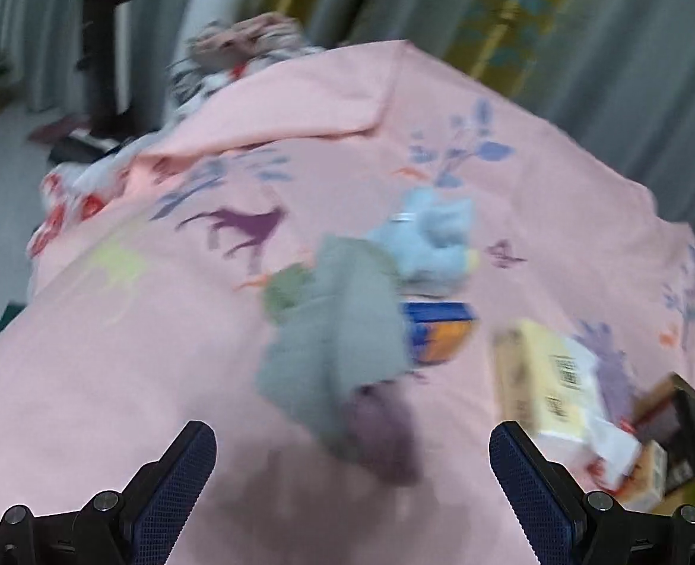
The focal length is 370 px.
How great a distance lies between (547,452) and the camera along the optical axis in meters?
0.23

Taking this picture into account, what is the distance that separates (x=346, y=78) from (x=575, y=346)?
0.52m

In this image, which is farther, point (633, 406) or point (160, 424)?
point (633, 406)

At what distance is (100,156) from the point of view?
0.92 meters

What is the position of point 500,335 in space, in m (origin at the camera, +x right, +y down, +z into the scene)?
(0.160, 0.053, 0.358)

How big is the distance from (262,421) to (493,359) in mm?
229

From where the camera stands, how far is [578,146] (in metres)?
0.59

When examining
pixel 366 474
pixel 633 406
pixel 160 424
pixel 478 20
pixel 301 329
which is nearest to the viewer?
pixel 160 424

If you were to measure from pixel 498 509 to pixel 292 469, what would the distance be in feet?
0.50

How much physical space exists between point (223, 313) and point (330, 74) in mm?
474

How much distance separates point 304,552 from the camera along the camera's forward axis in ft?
0.50

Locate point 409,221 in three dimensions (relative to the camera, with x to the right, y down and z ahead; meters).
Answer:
(0.052, -0.051, 0.303)

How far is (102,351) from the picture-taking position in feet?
0.63

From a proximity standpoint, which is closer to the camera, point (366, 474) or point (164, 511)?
point (164, 511)

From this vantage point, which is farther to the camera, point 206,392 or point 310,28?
point 310,28

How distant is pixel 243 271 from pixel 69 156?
1.10 metres

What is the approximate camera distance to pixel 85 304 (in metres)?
0.21

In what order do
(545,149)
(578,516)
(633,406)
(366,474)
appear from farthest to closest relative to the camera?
1. (545,149)
2. (633,406)
3. (366,474)
4. (578,516)

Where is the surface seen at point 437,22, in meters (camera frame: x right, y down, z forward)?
(0.248, -0.759, 0.840)

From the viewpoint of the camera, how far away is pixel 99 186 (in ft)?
1.62

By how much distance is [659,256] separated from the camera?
55.6 centimetres

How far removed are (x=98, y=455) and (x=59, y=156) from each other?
4.030 ft

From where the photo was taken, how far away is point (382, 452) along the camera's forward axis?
0.19 metres
